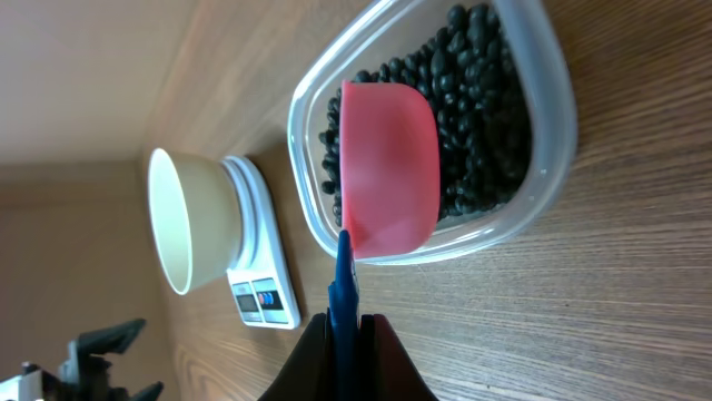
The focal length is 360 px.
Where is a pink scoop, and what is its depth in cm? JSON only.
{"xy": [389, 131], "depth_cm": 13.1}
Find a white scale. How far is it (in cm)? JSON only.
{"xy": [258, 274], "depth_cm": 43.1}
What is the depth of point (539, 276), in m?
0.198
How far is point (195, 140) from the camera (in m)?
0.626
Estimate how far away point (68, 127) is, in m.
0.806
